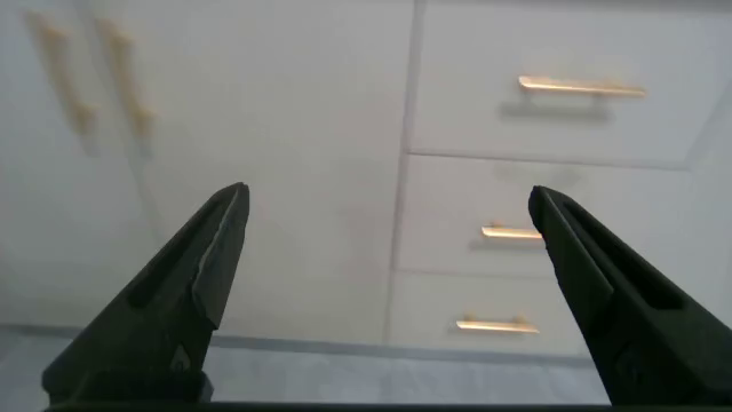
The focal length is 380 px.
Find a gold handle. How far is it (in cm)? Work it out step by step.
Position in the image: (532, 84)
Endpoints: (518, 82), (646, 91)
Size in pixels = √((646 - 518)² + (91 - 82)²) = 128 px
Physical size ≈ 18.8 cm
Distance from the camera = focal length · physical size / size in pixels = 380 · 18.8 / 128 = 55.8 cm
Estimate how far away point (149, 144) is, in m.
0.617
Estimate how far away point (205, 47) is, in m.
0.528
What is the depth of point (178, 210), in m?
0.693
